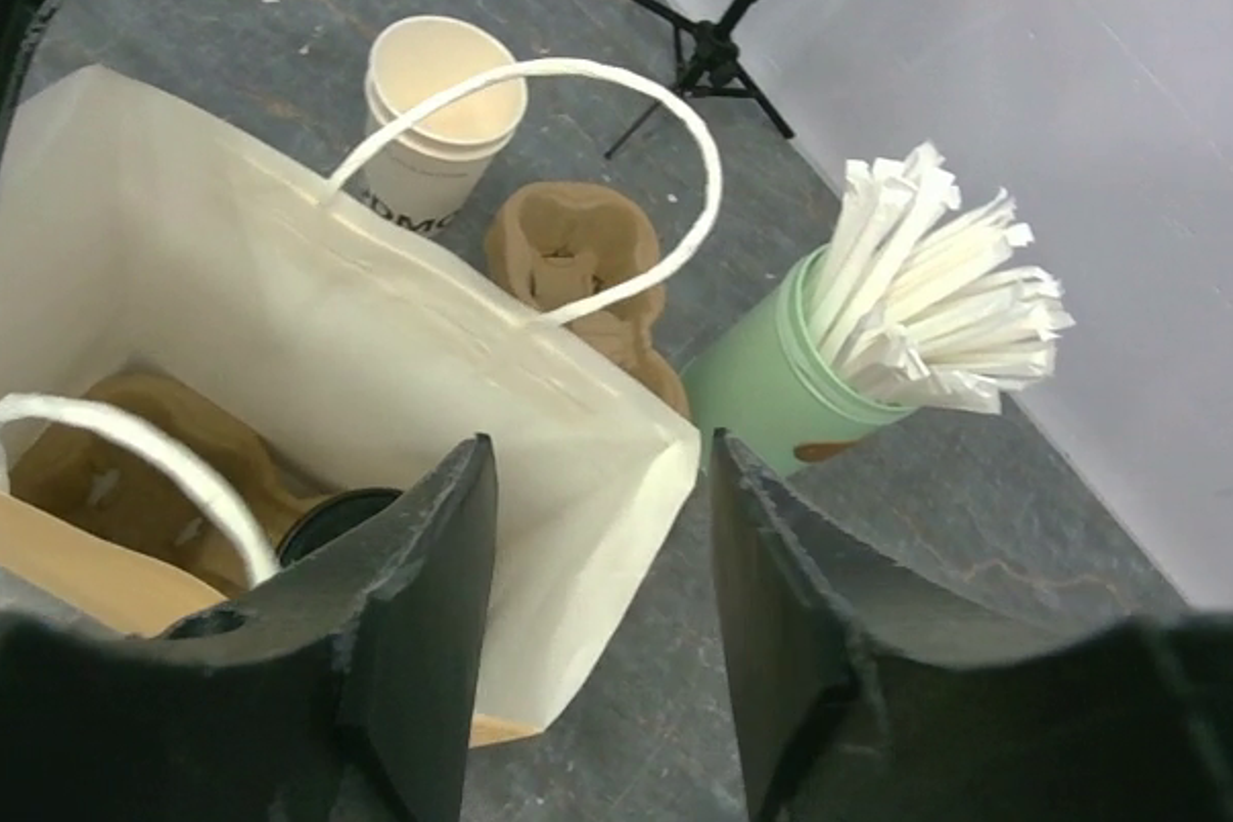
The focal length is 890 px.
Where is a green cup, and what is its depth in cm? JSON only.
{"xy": [769, 393], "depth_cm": 51.7}
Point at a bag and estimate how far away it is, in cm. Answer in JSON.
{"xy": [185, 262], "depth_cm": 34.1}
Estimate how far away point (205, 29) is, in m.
0.594
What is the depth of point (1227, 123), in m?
0.572
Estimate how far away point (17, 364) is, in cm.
31.8
